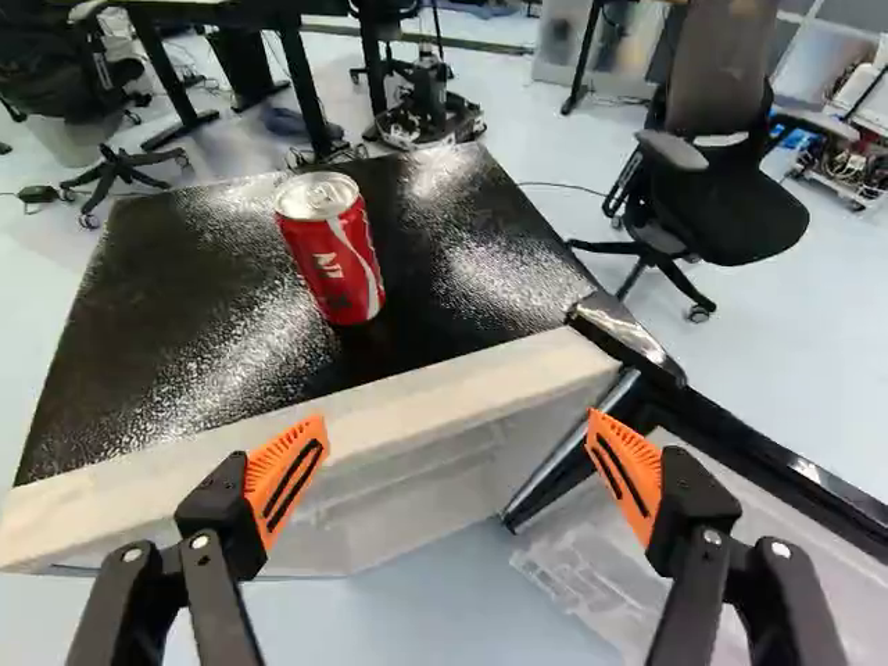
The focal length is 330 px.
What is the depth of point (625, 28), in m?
2.39
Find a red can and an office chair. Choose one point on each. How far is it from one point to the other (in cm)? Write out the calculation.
Red can: at (335, 250), depth ≈ 23.2 cm
Office chair: at (722, 201), depth ≈ 103.8 cm
Offset across the image ≈ 101.0 cm
Depth offset = 103.8 - 23.2 = 80.6 cm
Distance = √(offset across the image² + depth offset²) = √(101.0² + 80.6²) = 129.2 cm
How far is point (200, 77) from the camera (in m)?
2.78
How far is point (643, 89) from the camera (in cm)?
261.6
